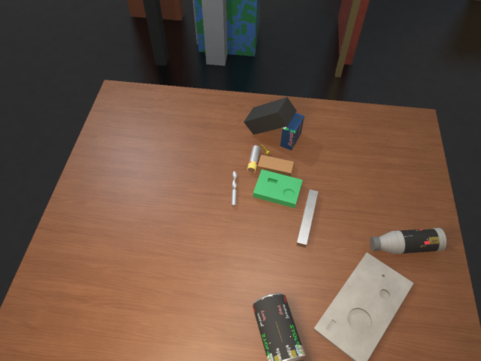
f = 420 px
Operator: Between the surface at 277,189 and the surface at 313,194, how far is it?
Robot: 82 mm
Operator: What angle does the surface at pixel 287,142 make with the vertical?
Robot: 0 deg
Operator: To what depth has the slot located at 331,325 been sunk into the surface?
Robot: 4 mm
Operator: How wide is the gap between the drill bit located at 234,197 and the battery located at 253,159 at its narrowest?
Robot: 26 mm
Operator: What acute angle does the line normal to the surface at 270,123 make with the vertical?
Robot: 90 deg
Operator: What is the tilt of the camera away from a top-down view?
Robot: 35 deg
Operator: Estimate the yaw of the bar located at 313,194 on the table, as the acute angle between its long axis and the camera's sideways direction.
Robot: 74 deg
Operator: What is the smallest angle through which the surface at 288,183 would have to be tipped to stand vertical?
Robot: 90 deg
